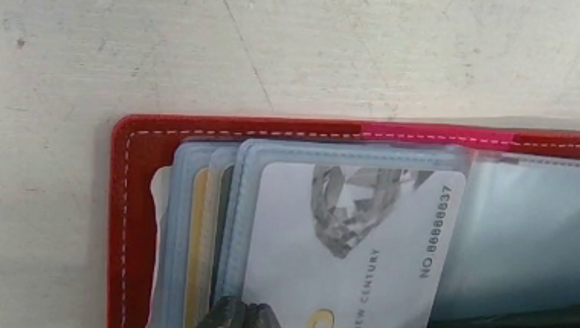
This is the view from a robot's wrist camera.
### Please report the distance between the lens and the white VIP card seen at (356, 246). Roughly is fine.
roughly 16 cm

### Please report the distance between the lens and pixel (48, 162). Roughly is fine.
roughly 13 cm

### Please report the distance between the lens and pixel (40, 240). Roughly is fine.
roughly 14 cm

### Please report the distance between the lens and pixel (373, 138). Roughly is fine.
roughly 16 cm

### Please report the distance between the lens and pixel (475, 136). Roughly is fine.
roughly 17 cm

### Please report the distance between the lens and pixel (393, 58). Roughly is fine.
roughly 16 cm

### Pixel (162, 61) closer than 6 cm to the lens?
no

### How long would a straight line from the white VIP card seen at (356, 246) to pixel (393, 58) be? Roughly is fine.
roughly 4 cm

